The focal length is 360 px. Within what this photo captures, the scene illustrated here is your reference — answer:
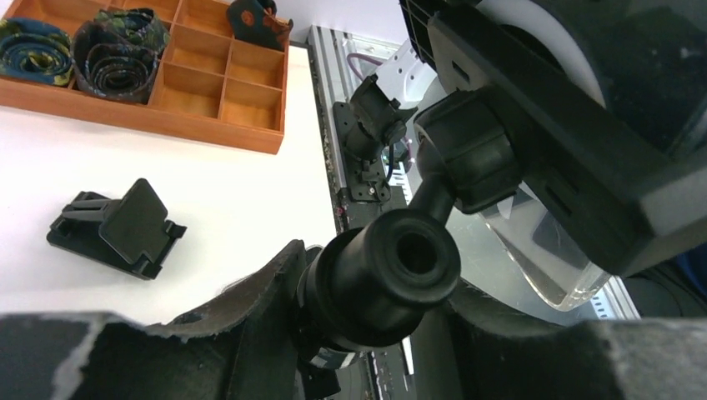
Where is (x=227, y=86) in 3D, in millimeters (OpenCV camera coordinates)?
(-196, -171, 534)

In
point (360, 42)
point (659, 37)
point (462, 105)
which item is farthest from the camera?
point (360, 42)

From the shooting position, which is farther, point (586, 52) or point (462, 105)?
point (462, 105)

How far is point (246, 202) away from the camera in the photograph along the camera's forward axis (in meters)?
0.494

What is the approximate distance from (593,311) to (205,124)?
2.396ft

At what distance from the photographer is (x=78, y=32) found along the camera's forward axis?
1.361ft

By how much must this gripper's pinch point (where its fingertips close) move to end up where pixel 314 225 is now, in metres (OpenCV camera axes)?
(-0.062, 0.016, 0.371)

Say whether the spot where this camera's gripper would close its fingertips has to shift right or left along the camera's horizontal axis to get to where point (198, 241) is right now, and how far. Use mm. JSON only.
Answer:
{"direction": "left", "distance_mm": 197}

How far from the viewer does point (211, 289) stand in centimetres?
42.4

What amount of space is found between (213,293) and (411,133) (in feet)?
1.432

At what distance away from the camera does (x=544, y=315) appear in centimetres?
60.6

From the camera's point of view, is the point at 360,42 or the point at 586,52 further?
the point at 360,42

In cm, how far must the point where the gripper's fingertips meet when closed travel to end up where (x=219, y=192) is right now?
38.6

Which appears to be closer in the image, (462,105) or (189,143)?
(462,105)

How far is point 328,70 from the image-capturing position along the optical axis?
2.267 feet

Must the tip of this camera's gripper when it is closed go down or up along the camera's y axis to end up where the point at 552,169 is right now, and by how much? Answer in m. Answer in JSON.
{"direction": "up", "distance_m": 0.025}

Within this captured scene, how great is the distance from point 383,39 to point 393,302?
83.1 centimetres

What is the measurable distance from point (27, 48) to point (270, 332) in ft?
1.932

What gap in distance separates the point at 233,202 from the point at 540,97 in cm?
46.7

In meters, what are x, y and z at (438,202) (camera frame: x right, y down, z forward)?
(0.018, 0.000, 0.081)

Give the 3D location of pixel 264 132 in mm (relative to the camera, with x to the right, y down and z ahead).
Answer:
(-132, -97, 504)

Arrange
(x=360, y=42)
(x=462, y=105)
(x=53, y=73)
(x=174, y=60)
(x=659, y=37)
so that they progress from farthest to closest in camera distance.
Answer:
(x=360, y=42) → (x=174, y=60) → (x=53, y=73) → (x=462, y=105) → (x=659, y=37)

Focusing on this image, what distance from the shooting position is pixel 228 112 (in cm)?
55.0

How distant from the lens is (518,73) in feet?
0.232

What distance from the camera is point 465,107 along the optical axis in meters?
0.082

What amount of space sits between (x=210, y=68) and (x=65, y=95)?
20.6cm

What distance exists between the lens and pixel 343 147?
0.597 metres
